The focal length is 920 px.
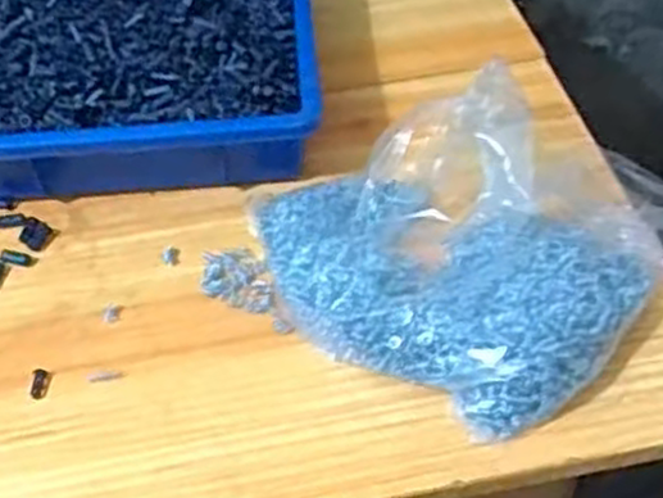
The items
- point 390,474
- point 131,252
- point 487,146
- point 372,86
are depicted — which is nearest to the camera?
point 390,474

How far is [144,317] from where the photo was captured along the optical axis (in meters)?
0.539

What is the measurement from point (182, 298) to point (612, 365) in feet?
0.813

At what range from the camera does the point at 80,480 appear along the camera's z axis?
1.533 feet

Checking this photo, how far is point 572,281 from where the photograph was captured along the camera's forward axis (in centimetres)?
48.6

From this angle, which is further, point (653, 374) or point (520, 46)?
point (520, 46)

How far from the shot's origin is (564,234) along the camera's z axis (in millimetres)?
526

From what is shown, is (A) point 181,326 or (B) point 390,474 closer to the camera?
(B) point 390,474

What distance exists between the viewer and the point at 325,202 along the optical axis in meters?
0.558

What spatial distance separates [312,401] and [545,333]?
12.8 centimetres

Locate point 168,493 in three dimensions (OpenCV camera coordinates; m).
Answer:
(-0.082, 0.123, 0.459)

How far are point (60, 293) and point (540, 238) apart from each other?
0.285 meters

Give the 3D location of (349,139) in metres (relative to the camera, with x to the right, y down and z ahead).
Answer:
(0.013, -0.077, 0.641)

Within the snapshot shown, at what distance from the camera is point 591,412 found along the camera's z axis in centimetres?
47.8

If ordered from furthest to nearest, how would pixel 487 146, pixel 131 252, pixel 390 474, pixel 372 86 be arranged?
1. pixel 372 86
2. pixel 131 252
3. pixel 487 146
4. pixel 390 474

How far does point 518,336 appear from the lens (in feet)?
1.544

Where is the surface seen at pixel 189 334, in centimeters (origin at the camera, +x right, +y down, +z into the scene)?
(-8.2, 4.9, 53.0)

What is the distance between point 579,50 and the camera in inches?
42.81

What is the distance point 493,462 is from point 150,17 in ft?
1.290

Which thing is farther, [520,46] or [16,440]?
[520,46]

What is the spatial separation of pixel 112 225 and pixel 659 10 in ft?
2.527

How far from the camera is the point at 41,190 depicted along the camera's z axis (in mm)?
607

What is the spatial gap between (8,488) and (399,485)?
0.653 ft
